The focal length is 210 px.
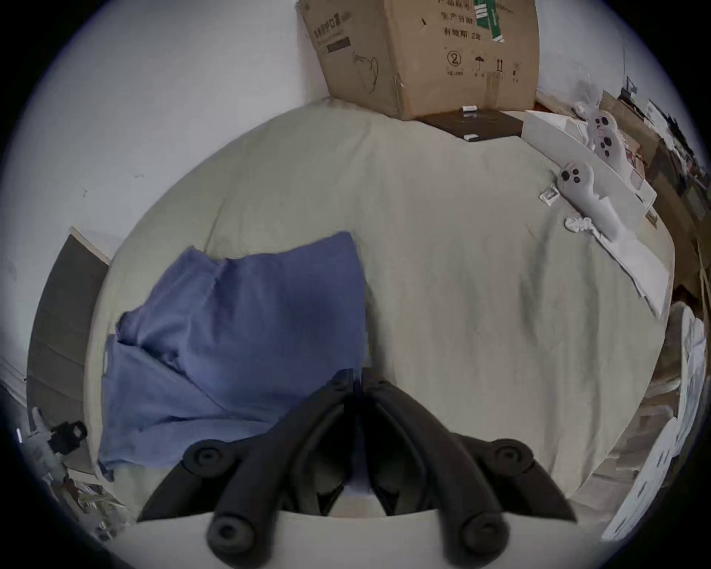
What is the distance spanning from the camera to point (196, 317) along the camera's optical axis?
0.619 feet

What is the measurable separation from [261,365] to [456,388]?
15.5 cm

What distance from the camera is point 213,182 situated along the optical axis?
417 mm

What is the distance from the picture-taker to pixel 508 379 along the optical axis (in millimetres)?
117

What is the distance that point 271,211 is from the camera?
0.874 ft

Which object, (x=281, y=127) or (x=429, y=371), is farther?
(x=281, y=127)

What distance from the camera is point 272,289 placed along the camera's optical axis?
195 mm

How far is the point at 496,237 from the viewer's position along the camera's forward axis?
17.3cm

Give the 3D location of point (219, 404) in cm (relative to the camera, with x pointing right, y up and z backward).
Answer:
(-12.8, -11.3, -15.0)

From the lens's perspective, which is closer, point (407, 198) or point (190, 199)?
point (407, 198)

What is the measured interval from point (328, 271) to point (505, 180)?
25.4cm

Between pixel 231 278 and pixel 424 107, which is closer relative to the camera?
pixel 231 278

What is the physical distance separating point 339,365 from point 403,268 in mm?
97

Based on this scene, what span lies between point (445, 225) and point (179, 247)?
444mm

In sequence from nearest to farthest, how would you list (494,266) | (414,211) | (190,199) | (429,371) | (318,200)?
(429,371)
(494,266)
(414,211)
(318,200)
(190,199)

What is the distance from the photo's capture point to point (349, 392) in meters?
0.08

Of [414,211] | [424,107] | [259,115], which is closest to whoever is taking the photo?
[414,211]

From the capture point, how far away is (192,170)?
0.62 m

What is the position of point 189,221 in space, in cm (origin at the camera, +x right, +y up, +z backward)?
(-35.9, 13.7, -34.9)

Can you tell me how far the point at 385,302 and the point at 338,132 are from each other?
1.272ft

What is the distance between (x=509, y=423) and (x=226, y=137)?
111.6cm

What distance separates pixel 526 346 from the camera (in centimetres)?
12.4

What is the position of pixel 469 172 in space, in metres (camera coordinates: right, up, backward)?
(0.150, 0.148, -0.225)
